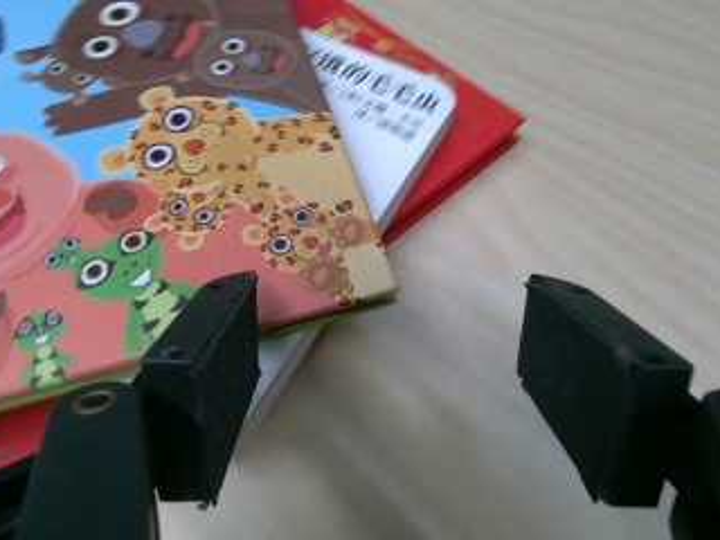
(1) Pixel (142, 37) and pixel (678, 426): which of them is farther from the lens?
Solution: pixel (142, 37)
(2) When you look at this photo, can you tell me which of the two, pixel (568, 140) or the white booklet at (394, 106), is positioned farther away from the camera that took it?
Solution: pixel (568, 140)
(3) Which lies at a shorter distance from the camera: pixel (532, 172) or pixel (619, 426)?
Solution: pixel (619, 426)
(4) How far is the white booklet at (394, 106) away from pixel (568, 140), in cm? Roughly is fine.
Solution: 7 cm
(5) depth from camera for pixel (95, 37)
In cm, please. Roughly is fine.
Solution: 15 cm
(6) camera to pixel (262, 122) distance pls
In cm, please. Roughly is fine.
Solution: 14 cm
